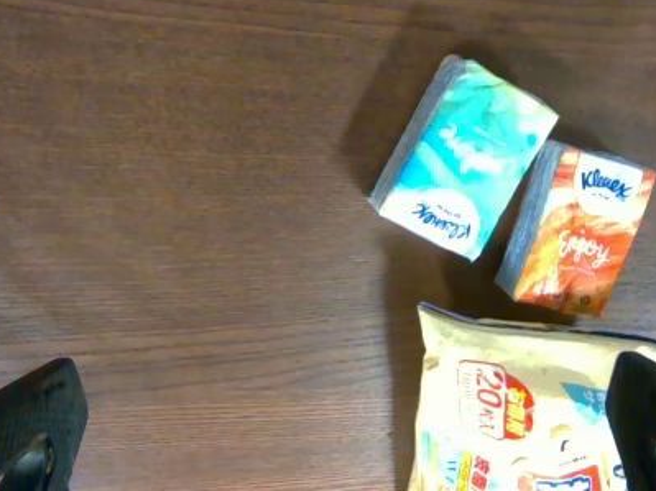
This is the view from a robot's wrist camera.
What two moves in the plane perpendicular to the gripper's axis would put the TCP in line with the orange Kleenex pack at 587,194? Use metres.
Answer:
0.106 metres right, then 0.031 metres down
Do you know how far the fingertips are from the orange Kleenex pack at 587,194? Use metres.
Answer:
0.180 metres
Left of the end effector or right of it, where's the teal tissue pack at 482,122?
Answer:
right
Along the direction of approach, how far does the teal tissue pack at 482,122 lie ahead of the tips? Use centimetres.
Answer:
14.2 centimetres
